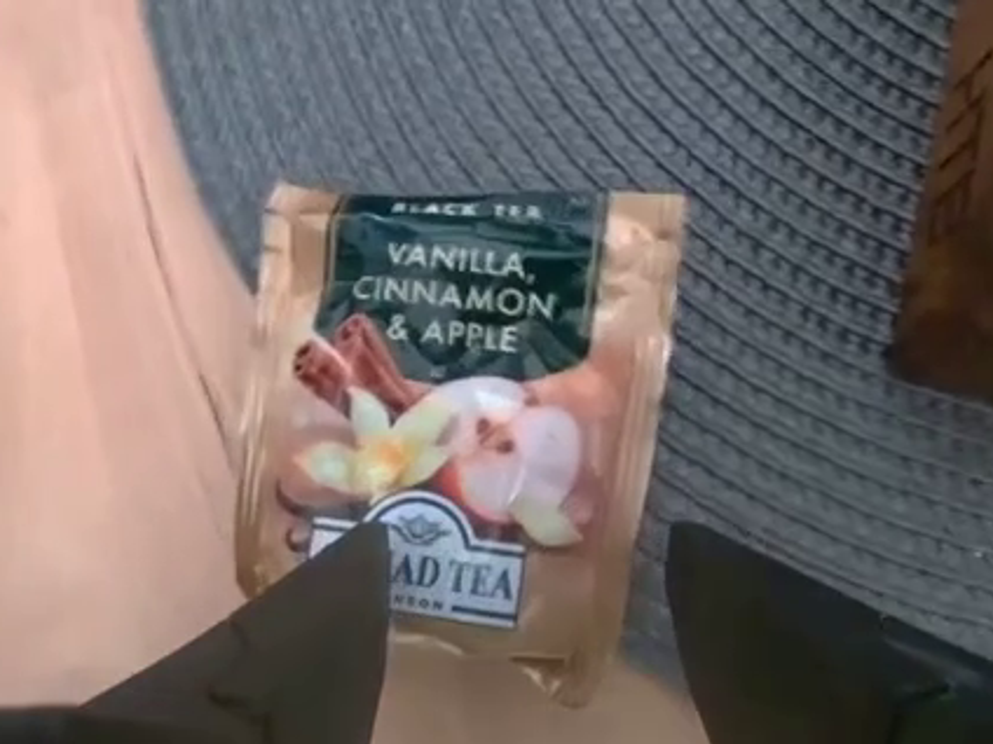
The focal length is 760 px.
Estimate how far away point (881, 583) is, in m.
0.118
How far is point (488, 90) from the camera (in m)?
0.137
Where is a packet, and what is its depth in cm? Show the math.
Location: (457, 375)
Edge pixels: (428, 640), (477, 198)
Apparent size = √((477 − 428)² + (640 − 198)²) = 445 px
True size ≈ 6.6 cm
Distance = focal length × true size ÷ apparent size = 760 × 6.6 ÷ 445 = 11.3 cm
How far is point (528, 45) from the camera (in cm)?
13.8
